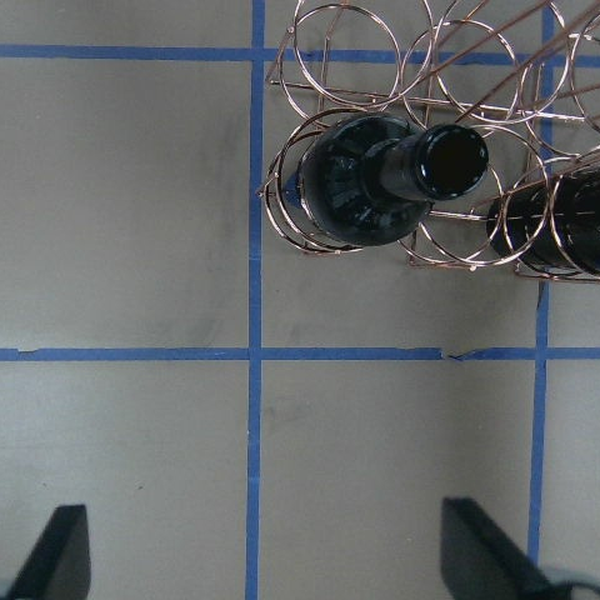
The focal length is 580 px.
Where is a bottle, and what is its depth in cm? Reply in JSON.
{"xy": [374, 174], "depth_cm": 26.7}
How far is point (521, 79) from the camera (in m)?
0.461
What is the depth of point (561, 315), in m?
0.477
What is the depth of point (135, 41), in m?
0.453
